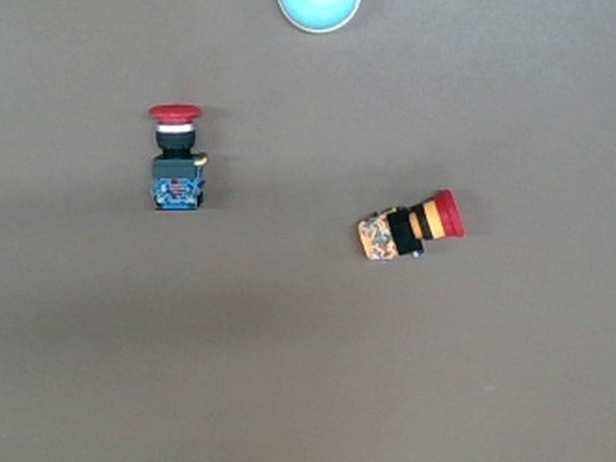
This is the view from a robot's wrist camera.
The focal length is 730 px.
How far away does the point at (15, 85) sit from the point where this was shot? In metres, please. About 0.571m.
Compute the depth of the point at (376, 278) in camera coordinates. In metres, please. About 0.586m.
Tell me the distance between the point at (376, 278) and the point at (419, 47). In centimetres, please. About 18.4cm.
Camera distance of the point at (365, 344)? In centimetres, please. About 59.8cm.
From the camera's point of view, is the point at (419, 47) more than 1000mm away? No.
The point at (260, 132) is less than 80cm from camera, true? Yes.
